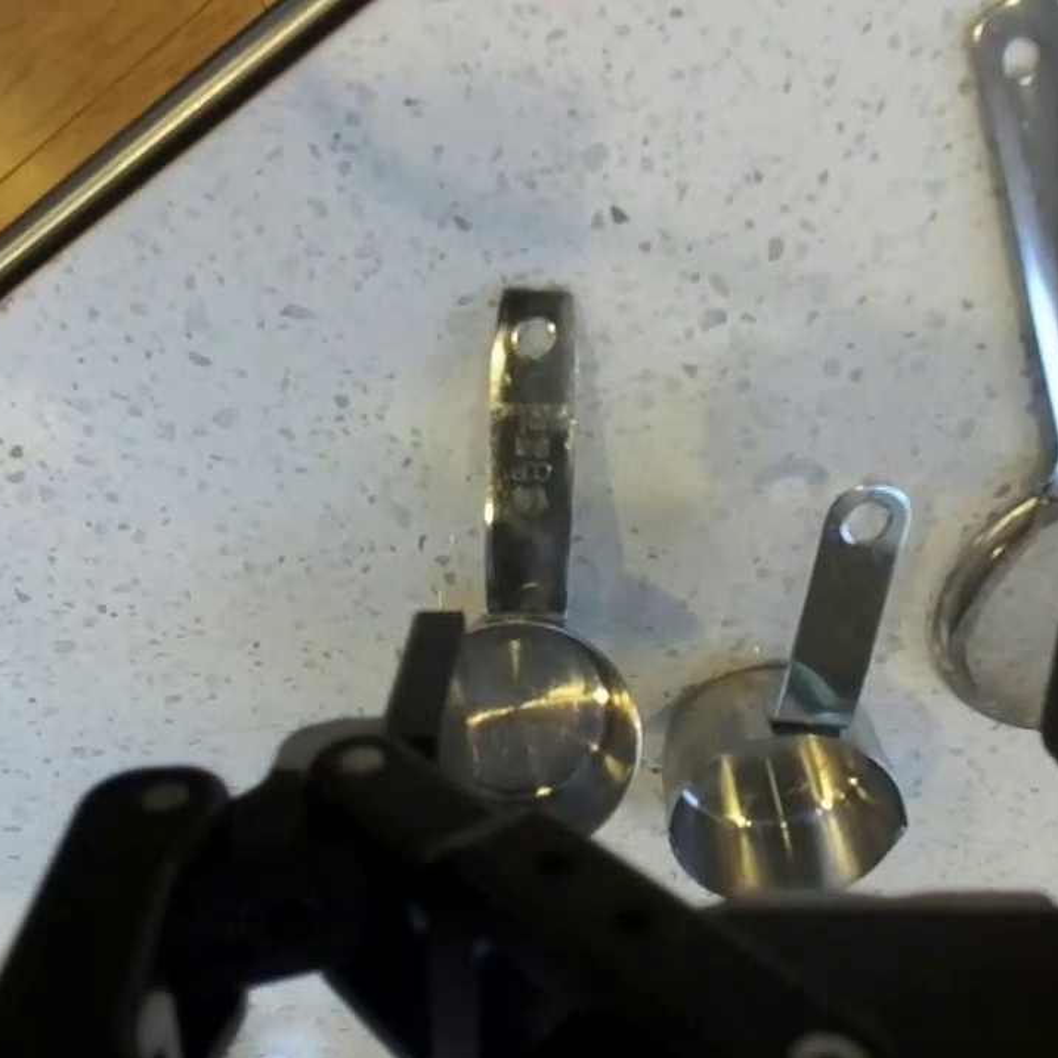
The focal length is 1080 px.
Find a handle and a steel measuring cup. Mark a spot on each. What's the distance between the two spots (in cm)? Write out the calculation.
Handle: at (848, 585), depth ≈ 25.5 cm
Steel measuring cup: at (783, 800), depth ≈ 26.4 cm
Offset in the image plane ≈ 5.4 cm
Depth offset = 26.4 − 25.5 = 0.9 cm
Distance = √(offset in the image plane² + depth offset²) = √(5.4² + 0.9²) = 5.5 cm
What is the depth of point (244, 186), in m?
0.217
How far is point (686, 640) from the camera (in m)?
0.270
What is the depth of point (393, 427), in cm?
24.3
